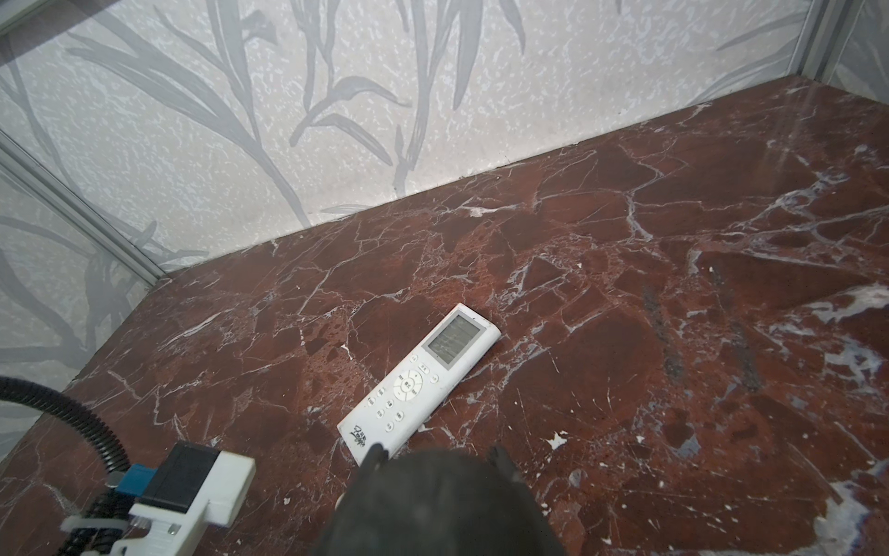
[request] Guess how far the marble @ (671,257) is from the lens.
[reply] I'd say 28.8cm.
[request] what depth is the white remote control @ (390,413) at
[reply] Somewhere near 25.8cm.
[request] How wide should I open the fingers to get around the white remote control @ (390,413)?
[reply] Looks like 5.2cm.
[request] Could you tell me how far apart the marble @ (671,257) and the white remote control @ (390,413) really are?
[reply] About 28.5cm, straight-line.
